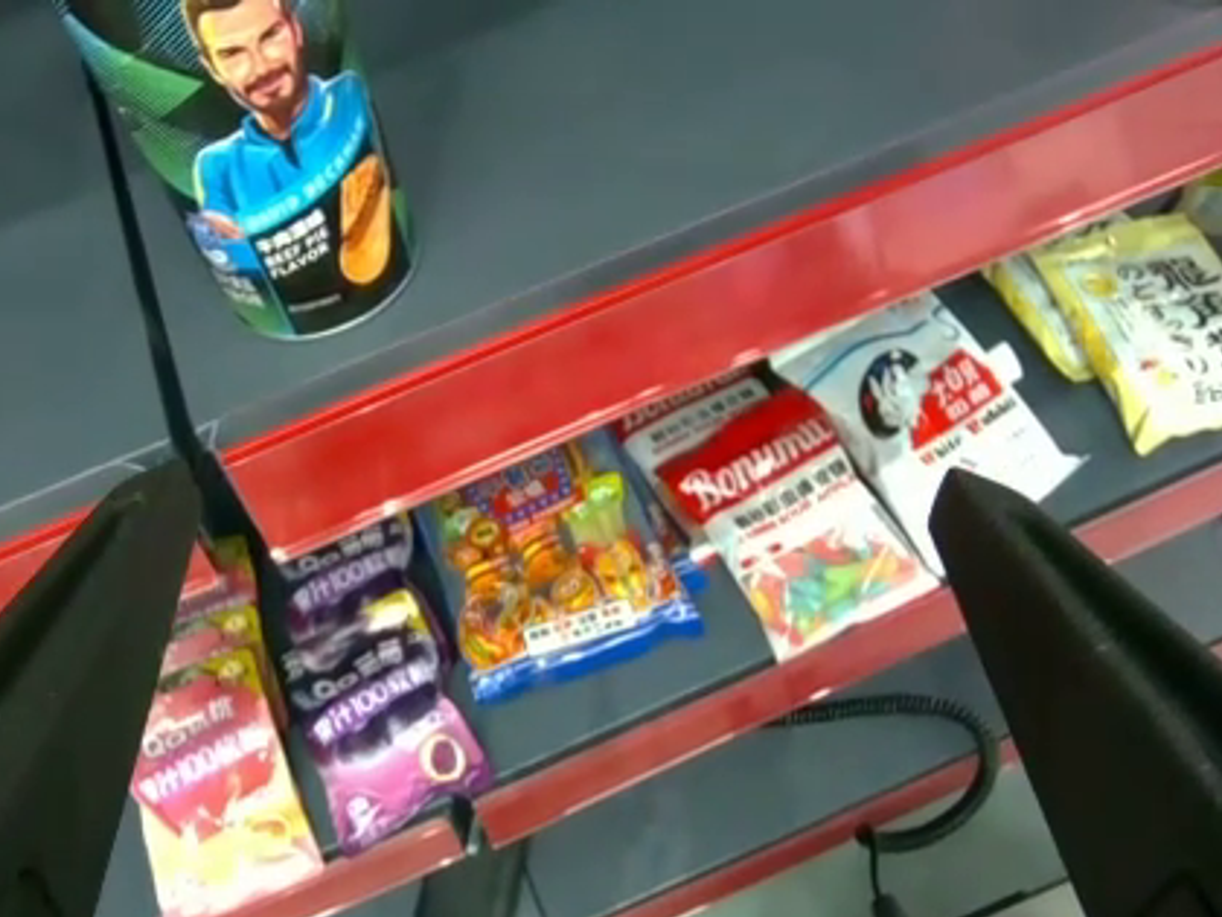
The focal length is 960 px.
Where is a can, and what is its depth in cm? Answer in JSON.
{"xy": [225, 74], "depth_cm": 22.1}
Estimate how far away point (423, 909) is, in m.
0.944
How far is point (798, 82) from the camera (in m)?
0.315
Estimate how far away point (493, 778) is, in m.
0.635
